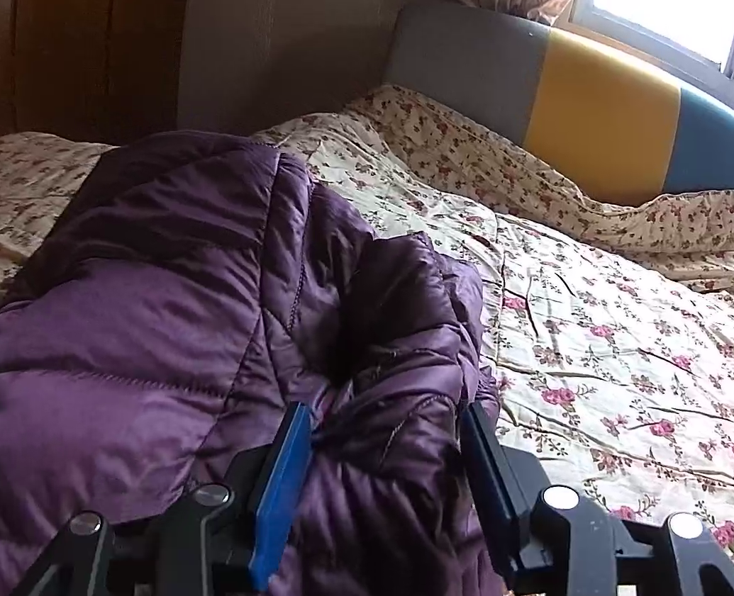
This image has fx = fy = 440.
- Determine whether the jacket at pixel (184, 331) is positioned farther from the camera than the spot at pixel (552, 7). (Y/N)
- N
- Determine whether the bedspread at pixel (666, 373) is positioned farther from the camera than the spot at pixel (553, 297). (Y/N)
- N
- Determine whether the spot at pixel (301, 43) is positioned farther from the camera than the spot at pixel (634, 108). (Y/N)
- Y
- Determine whether the spot at pixel (498, 174) is positioned farther from the camera than the spot at pixel (117, 93). (Y/N)
- N
